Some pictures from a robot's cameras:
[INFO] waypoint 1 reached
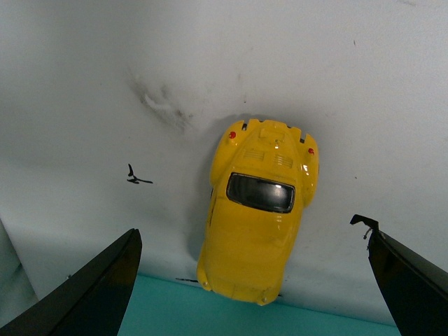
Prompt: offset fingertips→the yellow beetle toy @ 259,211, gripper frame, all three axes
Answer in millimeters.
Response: 5 millimetres right, then 3 millimetres up, then 8 millimetres forward

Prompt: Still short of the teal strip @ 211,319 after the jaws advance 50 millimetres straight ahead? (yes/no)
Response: no

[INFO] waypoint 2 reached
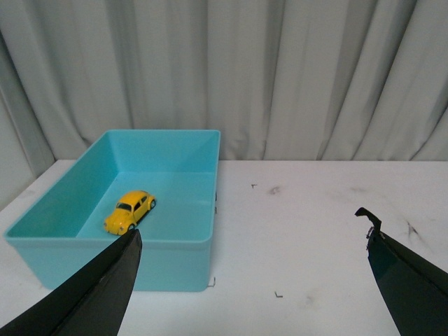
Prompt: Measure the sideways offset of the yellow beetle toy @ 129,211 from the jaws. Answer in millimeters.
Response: 161 millimetres left

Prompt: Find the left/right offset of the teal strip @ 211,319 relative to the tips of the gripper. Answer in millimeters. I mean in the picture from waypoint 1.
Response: 17 millimetres left

